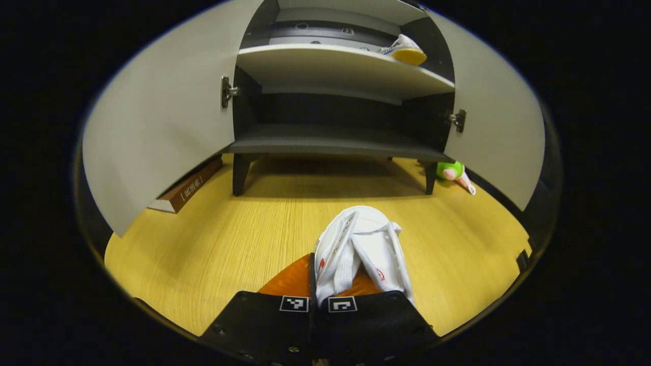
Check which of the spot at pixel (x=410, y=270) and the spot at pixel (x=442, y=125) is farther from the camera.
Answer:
the spot at pixel (x=442, y=125)
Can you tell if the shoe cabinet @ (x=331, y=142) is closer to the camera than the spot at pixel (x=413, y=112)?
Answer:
yes
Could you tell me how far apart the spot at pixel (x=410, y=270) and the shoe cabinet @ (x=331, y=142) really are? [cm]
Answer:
24.8 centimetres
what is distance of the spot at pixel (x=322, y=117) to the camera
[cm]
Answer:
45.4 centimetres
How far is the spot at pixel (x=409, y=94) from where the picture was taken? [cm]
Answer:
33.6 centimetres
